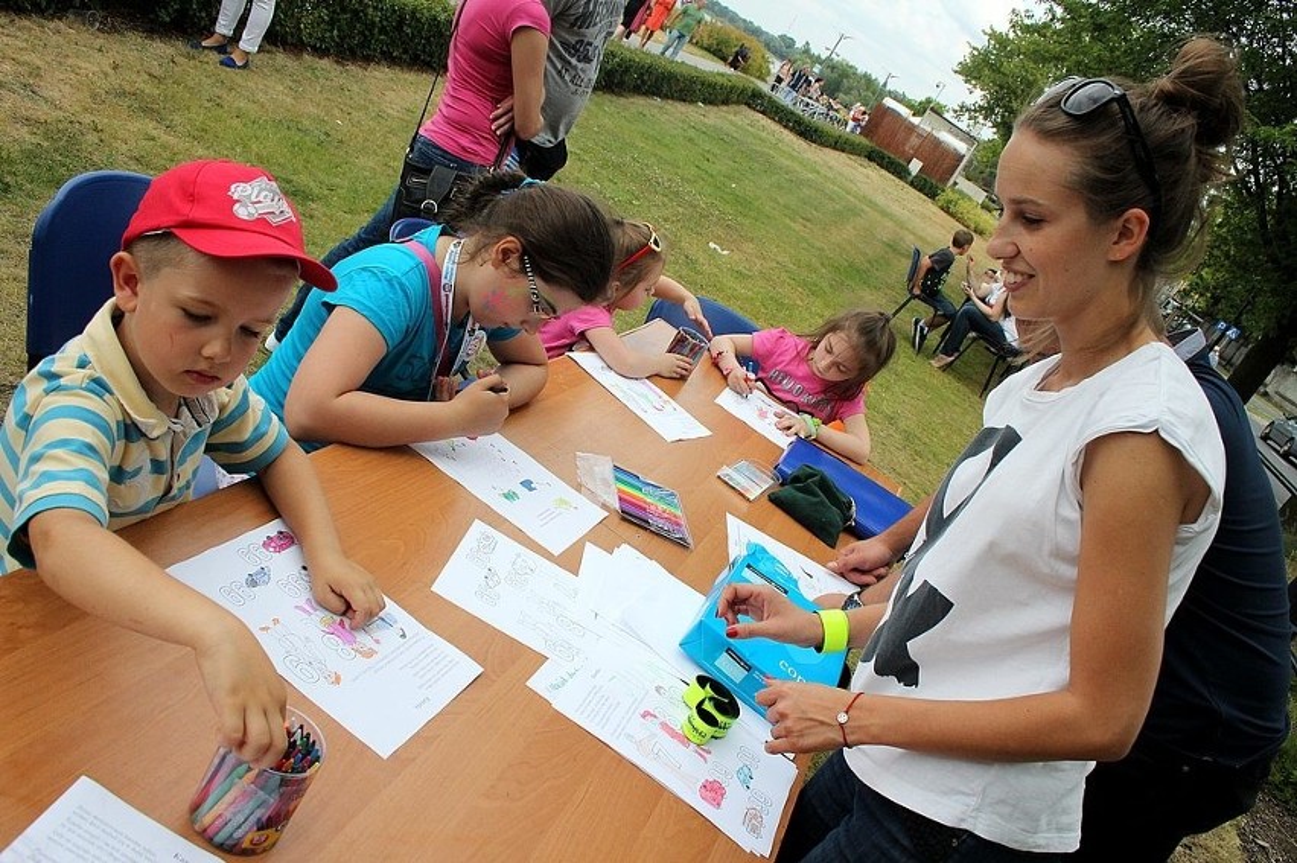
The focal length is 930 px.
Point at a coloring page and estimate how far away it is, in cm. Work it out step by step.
Pixel: (326, 646)
Endpoints: (204, 551), (436, 713)
Size in the image = √((436 - 204)² + (713 - 551)²) = 283 px
Real size ≈ 25.7 cm
Distance = focal length · real size / size in the image = 930 · 25.7 / 283 = 84.5 cm
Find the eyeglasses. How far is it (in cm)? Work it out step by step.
Pixel: (1098, 99)
Endpoints: (1072, 78), (1160, 209)
Size in the image = √((1160 - 1072)² + (209 - 78)²) = 158 px
Real size ≈ 13.9 cm
Distance = focal length · real size / size in the image = 930 · 13.9 / 158 = 81.8 cm
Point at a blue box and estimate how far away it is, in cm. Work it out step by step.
Pixel: (755, 652)
Endpoints: (719, 577), (784, 679)
Size in the image = √((784 - 719)² + (679 - 577)²) = 121 px
Real size ≈ 14.1 cm
Distance = focal length · real size / size in the image = 930 · 14.1 / 121 = 108.4 cm
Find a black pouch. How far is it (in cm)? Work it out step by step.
Pixel: (425, 191)
Endpoints: (391, 209), (462, 171)
Size in the image = √((462 - 391)² + (209 - 171)²) = 81 px
Real size ≈ 15.4 cm
Distance = focal length · real size / size in the image = 930 · 15.4 / 81 = 176.8 cm
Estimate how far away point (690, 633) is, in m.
1.066
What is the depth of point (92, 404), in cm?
77.9
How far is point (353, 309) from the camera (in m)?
1.138
